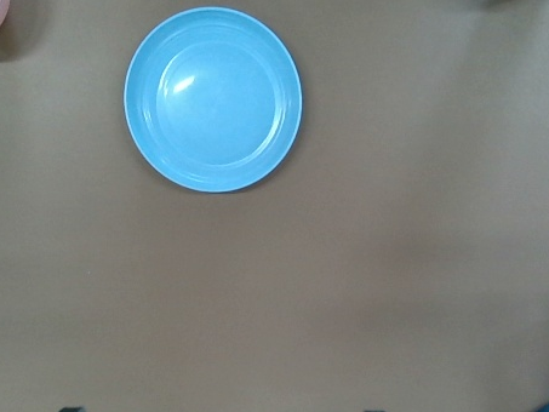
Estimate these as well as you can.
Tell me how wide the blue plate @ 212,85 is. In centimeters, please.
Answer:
19.9 centimetres
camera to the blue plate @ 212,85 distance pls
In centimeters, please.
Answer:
53.9 centimetres
